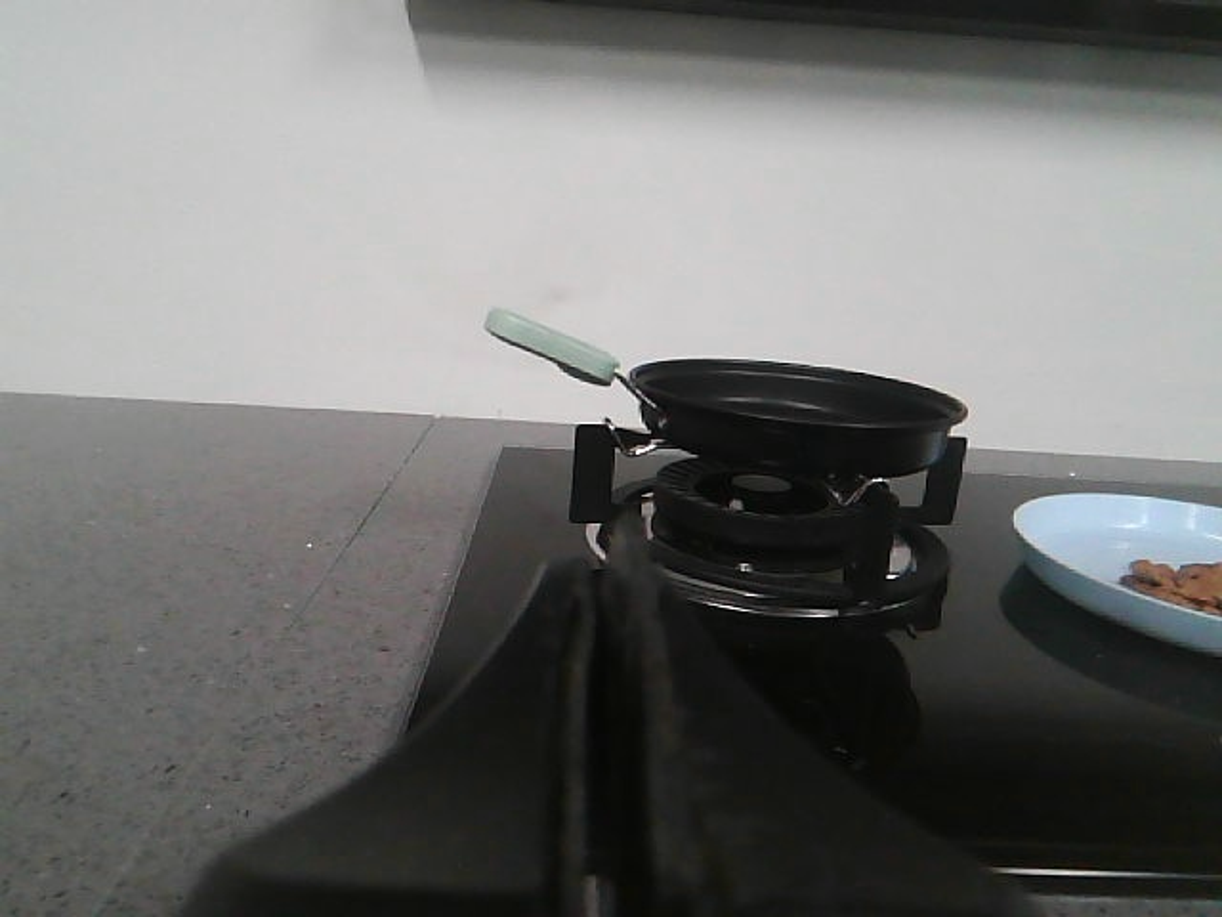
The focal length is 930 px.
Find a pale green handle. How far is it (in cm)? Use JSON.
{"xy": [548, 342], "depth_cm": 41.9}
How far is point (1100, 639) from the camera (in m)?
0.408
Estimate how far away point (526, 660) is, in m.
0.085
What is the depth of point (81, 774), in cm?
28.1
